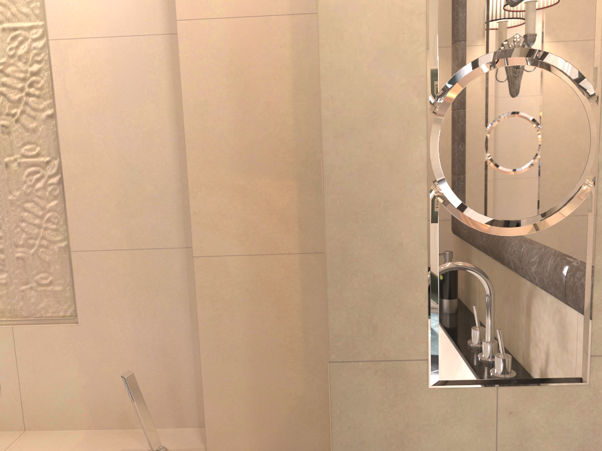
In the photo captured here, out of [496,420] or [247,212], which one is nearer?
[496,420]

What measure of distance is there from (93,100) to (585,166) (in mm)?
1374

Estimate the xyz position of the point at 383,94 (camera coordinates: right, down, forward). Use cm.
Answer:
(10, -16, 65)

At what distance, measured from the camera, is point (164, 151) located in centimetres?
158

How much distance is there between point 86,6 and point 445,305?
4.57 ft

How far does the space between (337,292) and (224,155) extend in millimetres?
829

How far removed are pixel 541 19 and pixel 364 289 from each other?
1.30ft

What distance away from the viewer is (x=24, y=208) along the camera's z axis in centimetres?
165

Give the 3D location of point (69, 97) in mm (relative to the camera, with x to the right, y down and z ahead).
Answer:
(-697, -386, 1568)

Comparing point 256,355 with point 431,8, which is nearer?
point 431,8

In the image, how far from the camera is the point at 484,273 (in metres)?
0.67

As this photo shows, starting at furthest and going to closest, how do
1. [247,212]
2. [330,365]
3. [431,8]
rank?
[247,212], [330,365], [431,8]

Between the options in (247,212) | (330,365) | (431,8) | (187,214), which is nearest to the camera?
(431,8)

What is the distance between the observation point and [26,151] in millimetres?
1624

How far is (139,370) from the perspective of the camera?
5.53 ft

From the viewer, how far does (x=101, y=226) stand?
1621 millimetres

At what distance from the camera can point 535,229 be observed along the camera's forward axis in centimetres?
66

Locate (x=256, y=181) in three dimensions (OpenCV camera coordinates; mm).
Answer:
(-122, -120, 1434)

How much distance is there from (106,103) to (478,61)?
4.06 feet

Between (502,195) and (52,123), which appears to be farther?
(52,123)

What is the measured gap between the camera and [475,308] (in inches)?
26.8

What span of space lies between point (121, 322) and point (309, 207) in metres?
0.73

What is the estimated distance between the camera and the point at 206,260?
147 cm
